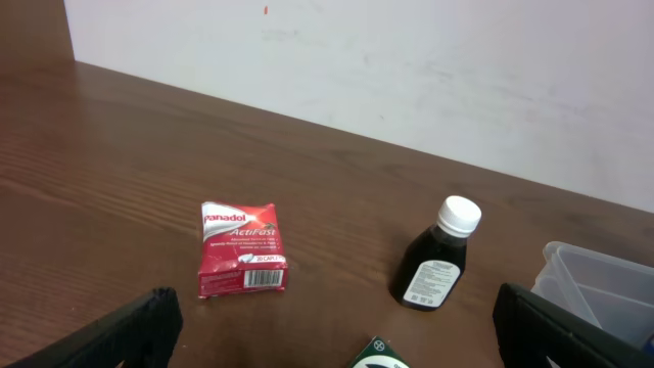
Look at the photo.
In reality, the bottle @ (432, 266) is 5 cm wide.
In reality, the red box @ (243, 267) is 6 cm wide.
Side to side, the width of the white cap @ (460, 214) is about 3 cm.
